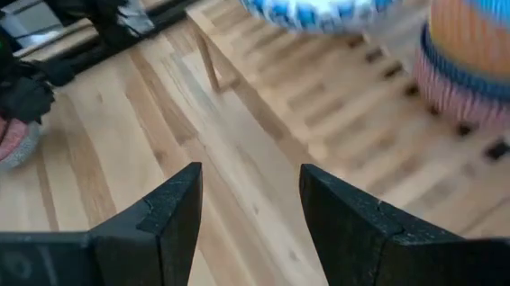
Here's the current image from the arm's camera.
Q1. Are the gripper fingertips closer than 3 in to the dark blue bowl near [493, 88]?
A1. no

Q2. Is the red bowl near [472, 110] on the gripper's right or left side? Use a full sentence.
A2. The lateral correction needed for the red bowl near [472, 110] is to the right.

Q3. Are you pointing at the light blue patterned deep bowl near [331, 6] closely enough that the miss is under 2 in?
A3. no

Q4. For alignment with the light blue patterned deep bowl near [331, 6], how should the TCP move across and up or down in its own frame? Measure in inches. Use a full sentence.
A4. The alignment correction needed for the light blue patterned deep bowl near [331, 6] in the gripper's own frame is 3.5 in to the right and 2.5 in up.

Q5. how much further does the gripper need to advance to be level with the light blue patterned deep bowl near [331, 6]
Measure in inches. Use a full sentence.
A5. The forward distance from the fingertips along the tool axis to the light blue patterned deep bowl near [331, 6] is 7.9 in.

